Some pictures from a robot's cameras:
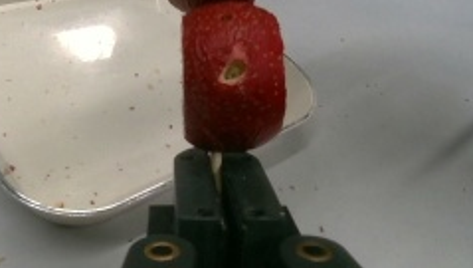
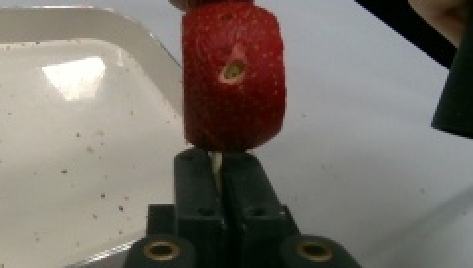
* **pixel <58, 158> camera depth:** 17.5 centimeters
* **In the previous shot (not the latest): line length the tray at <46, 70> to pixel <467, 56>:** 29.1 centimeters
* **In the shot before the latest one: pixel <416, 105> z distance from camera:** 27.0 centimeters
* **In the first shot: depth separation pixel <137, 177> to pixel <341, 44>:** 13.1 centimeters
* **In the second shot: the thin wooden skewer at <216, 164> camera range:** 9.9 centimeters
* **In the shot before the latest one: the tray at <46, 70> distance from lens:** 18.7 centimeters
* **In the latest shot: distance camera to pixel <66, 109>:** 19.8 centimeters
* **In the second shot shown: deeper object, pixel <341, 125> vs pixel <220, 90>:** pixel <341, 125>
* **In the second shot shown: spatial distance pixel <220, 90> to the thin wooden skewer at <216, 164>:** 2.0 centimeters
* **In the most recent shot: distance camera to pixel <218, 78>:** 8.5 centimeters
